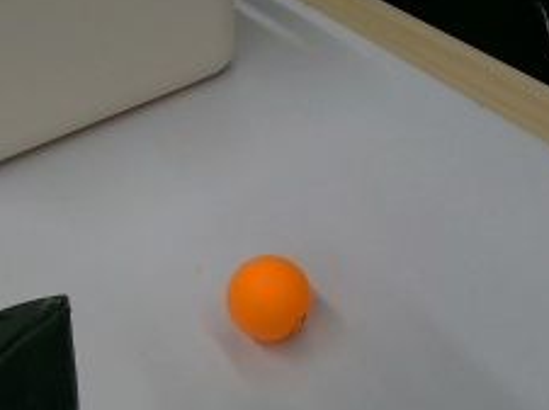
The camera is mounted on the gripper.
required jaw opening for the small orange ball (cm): 3.7
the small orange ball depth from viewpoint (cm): 23.1
